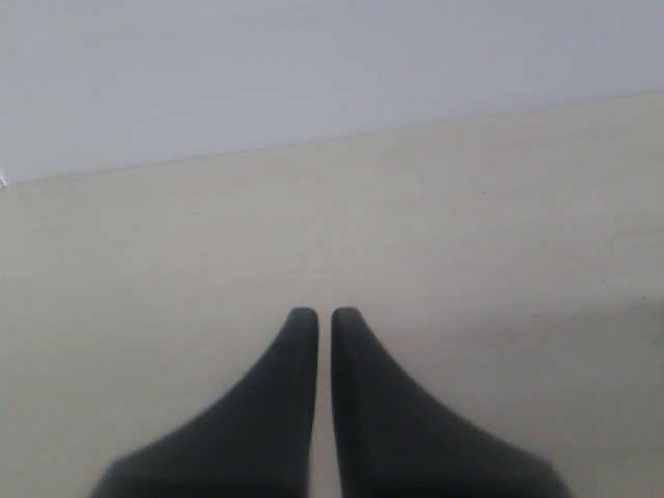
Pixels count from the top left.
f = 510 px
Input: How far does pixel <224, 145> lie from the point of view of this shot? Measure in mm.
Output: 662 mm.
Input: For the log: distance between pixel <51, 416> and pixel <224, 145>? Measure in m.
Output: 0.393 m.
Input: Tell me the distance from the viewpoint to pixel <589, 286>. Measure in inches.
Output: 14.9 in.
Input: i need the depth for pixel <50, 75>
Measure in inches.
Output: 23.5 in.
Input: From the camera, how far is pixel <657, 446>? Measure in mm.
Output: 272 mm.
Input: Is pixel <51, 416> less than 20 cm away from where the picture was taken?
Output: Nope.
